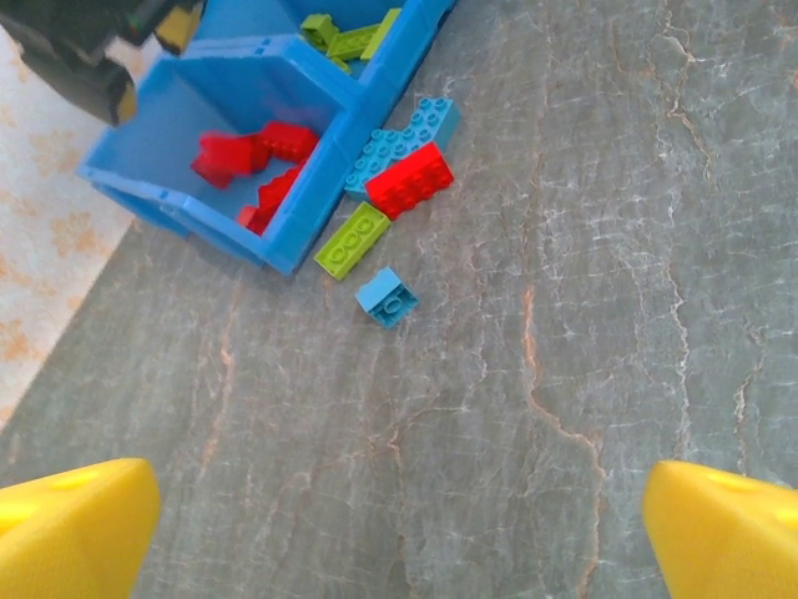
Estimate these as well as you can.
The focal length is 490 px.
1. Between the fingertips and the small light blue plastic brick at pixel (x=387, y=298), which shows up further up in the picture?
The small light blue plastic brick at pixel (x=387, y=298).
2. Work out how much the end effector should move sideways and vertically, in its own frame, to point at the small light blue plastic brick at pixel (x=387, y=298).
0.9cm left and 7.7cm down.
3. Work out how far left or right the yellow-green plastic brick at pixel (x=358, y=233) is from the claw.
3.4cm left.
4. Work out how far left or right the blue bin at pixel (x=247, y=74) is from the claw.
13.4cm left.
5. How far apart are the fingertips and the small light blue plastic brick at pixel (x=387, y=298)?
Around 25.3cm.
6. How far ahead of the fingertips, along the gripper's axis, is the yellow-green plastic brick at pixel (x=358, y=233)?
Around 31.7cm.
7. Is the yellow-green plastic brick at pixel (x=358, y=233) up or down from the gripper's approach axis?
Down.
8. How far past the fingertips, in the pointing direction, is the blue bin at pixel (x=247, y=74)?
Around 39.8cm.
